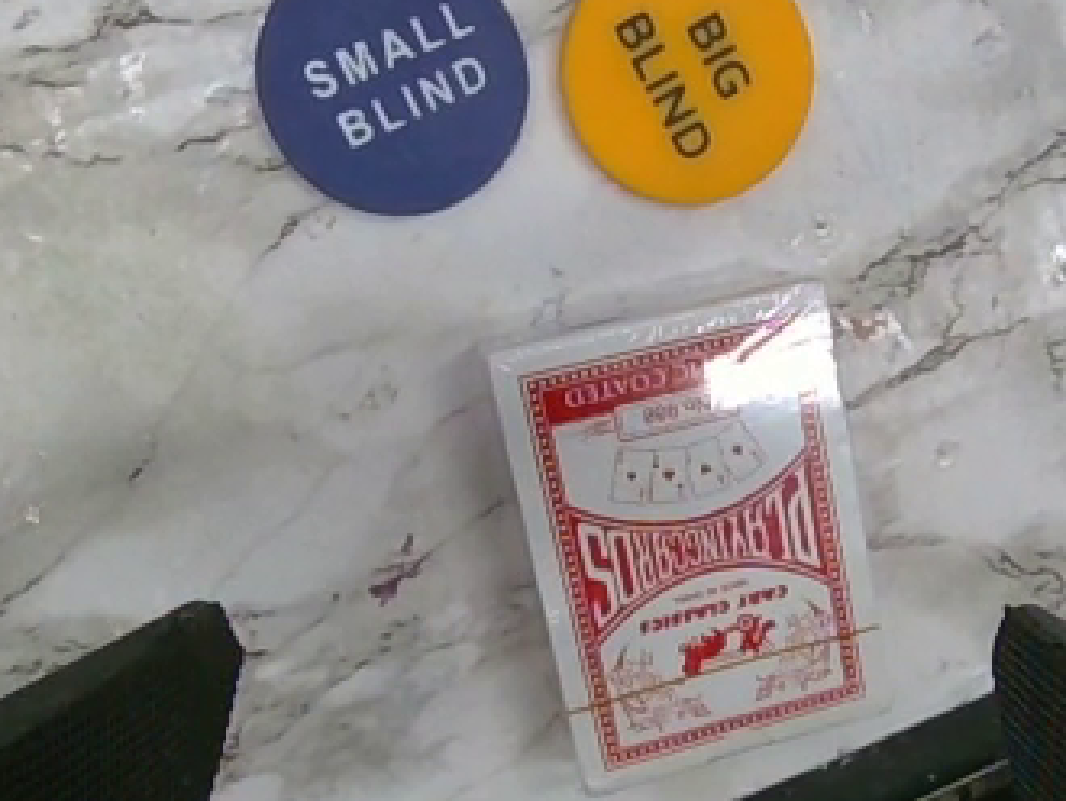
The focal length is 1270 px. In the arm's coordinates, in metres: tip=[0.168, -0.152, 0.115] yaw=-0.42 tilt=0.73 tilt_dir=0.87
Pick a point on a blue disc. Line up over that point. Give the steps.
Blue disc: at (392, 75)
Where the gripper would land: (519, 492)
Error right in the picture ≈ -0.019 m
Error up in the picture ≈ 0.075 m
Picture right, in the arm's axes = (cos(yaw), sin(yaw)) = (cos(-0.42), sin(-0.42)) = (0.913, -0.408)
Picture up, in the arm's axes = (-sin(yaw), cos(yaw)) = (0.408, 0.913)
Move = error right · picture right + error up · picture up = -0.019 · (0.913, -0.408) + 0.075 · (0.408, 0.913) = (0.013, 0.076) m
Target = tip + move = (0.168, -0.152) + (0.013, 0.076) = (0.181, -0.076) m
Length of the move = √(0.013² + 0.076²) = 0.077 m
Lined up before the move (within 0.02 m)? 0.077 ≥ 0.02, so no
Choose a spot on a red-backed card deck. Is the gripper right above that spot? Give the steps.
Red-backed card deck: at (683, 528)
Where the gripper would land: (519, 492)
Error right in the picture ≈ 0.031 m
Error up in the picture ≈ -0.009 m
Picture right, in the arm's axes = (cos(yaw), sin(yaw)) = (cos(-0.42), sin(-0.42)) = (0.913, -0.408)
Picture up, in the arm's axes = (-sin(yaw), cos(yaw)) = (0.408, 0.913)
Move = error right · picture right + error up · picture up = 0.031 · (0.913, -0.408) + (-0.009) · (0.408, 0.913) = (0.025, -0.021) m
Target = tip + move = (0.168, -0.152) + (0.025, -0.021) = (0.193, -0.173) m
Length of the move = √(0.025² + (-0.021)²) = 0.033 m
Lined up (within 0.02 m)? 0.033 ≥ 0.02, so no
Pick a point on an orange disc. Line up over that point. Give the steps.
Orange disc: at (689, 69)
Where the gripper would land: (519, 492)
Error right in the picture ≈ 0.036 m
Error up in the picture ≈ 0.077 m
Picture right, in the arm's axes = (cos(yaw), sin(yaw)) = (cos(-0.42), sin(-0.42)) = (0.913, -0.408)
Picture up, in the arm's axes = (-sin(yaw), cos(yaw)) = (0.408, 0.913)
Move = error right · picture right + error up · picture up = 0.036 · (0.913, -0.408) + 0.077 · (0.408, 0.913) = (0.064, 0.056) m
Target = tip + move = (0.168, -0.152) + (0.064, 0.056) = (0.232, -0.096) m
Length of the move = √(0.064² + 0.056²) = 0.085 m
Lined up before the move (within 0.02 m)? 0.085 ≥ 0.02, so no
